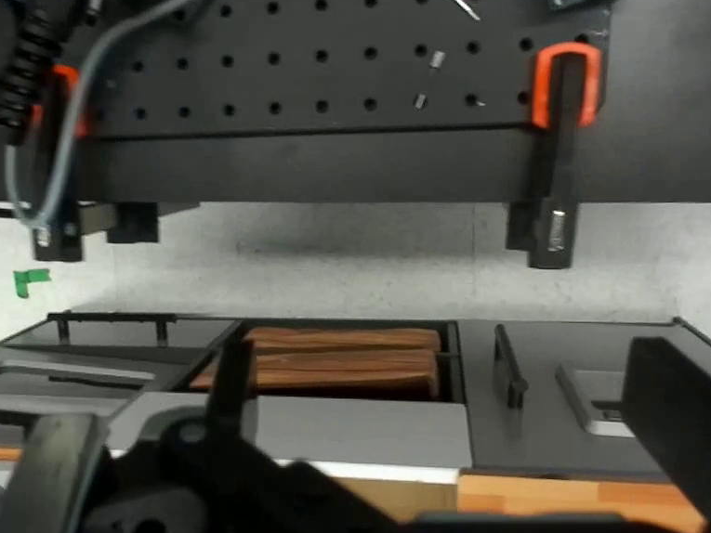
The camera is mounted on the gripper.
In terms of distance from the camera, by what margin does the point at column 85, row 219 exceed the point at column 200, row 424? 12.9 in behind.
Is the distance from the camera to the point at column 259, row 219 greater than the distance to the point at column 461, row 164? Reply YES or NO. YES
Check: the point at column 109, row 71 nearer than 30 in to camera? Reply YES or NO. YES
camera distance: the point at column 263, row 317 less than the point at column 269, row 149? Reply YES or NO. NO
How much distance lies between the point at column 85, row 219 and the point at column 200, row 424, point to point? Roughly 14.4 in.
